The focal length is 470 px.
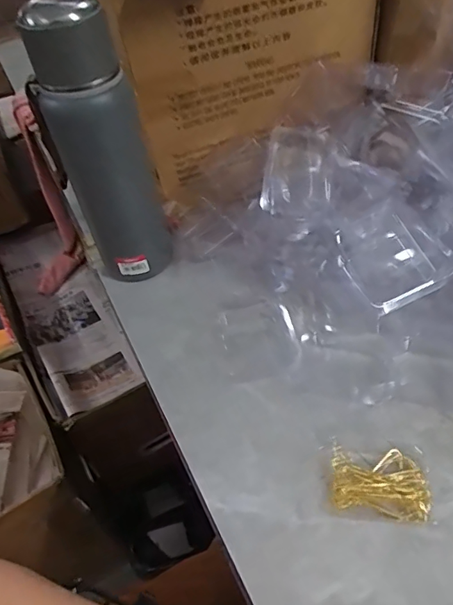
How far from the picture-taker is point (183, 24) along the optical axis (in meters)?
0.443

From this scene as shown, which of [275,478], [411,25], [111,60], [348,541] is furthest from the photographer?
[411,25]

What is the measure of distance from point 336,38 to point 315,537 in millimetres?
492

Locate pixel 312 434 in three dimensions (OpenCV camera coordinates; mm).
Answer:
(74, 113, 406)

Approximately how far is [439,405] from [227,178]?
338mm

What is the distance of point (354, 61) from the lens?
0.527m

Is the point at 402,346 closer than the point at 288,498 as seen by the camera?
No

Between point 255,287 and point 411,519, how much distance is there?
0.855 feet

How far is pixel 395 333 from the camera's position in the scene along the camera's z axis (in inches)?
18.03

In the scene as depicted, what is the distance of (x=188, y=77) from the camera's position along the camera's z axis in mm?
483

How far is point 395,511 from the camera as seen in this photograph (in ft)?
1.157

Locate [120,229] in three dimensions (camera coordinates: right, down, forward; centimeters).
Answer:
(-11.8, -8.1, 52.5)

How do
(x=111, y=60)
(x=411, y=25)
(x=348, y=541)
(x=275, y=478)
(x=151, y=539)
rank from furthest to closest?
1. (x=151, y=539)
2. (x=411, y=25)
3. (x=111, y=60)
4. (x=275, y=478)
5. (x=348, y=541)

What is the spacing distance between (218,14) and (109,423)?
66.9 centimetres

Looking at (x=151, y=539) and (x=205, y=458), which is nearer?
(x=205, y=458)

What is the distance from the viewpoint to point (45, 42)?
14.75 inches

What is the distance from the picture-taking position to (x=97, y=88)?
38.7 centimetres

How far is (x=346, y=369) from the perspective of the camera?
0.444 metres

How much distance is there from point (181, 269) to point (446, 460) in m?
0.330

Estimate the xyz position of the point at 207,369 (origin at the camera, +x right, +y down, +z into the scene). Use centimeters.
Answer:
(-1.8, 6.6, 46.4)

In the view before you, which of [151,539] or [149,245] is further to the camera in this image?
[151,539]

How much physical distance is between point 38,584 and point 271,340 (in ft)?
0.902

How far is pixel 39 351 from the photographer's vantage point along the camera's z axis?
3.089ft
